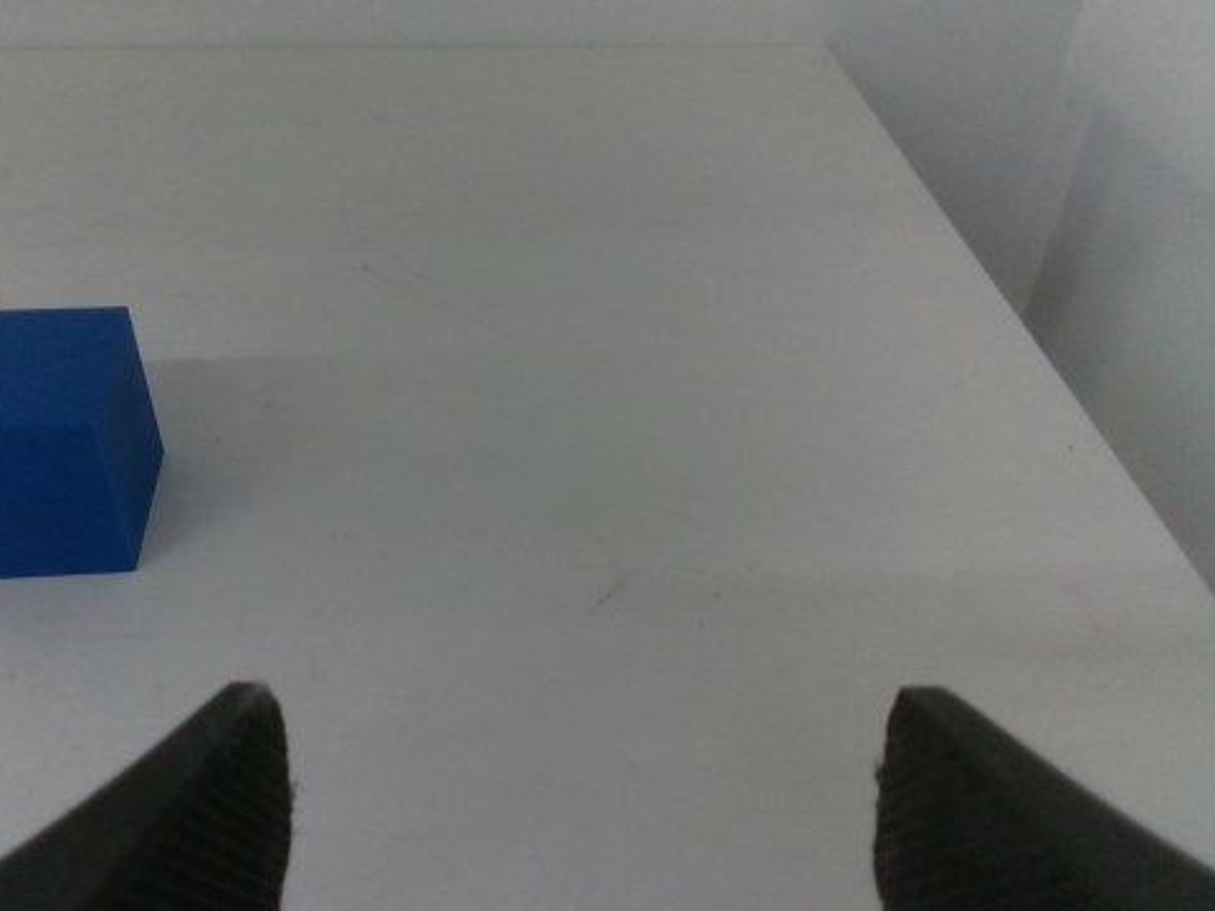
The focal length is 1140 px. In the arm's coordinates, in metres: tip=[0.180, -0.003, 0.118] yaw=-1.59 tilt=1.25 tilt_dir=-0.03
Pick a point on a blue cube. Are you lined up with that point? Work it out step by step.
Blue cube: at (13, 431)
Going straight down, the gripper lands: below the picture
Error right in the picture ~ -0.127 m
Error up in the picture ~ 0.142 m
Picture right, in the arm's axes = (cos(yaw), sin(yaw)) = (cos(-1.59), sin(-1.59)) = (-0.019, -1.000)
Picture up, in the arm's axes = (-sin(yaw), cos(yaw)) = (1.000, -0.019)
Move = error right * picture right + error up * picture up = -0.127 * (-0.019, -1.000) + 0.142 * (1.000, -0.019) = (0.144, 0.124) m
Goal = tip + move = (0.180, -0.003) + (0.144, 0.124) = (0.324, 0.121) m
Distance to move = sqrt(0.144**2 + 0.124**2) = 0.190 m
Lined up (within 0.02 m)? 0.190 >= 0.02, so no
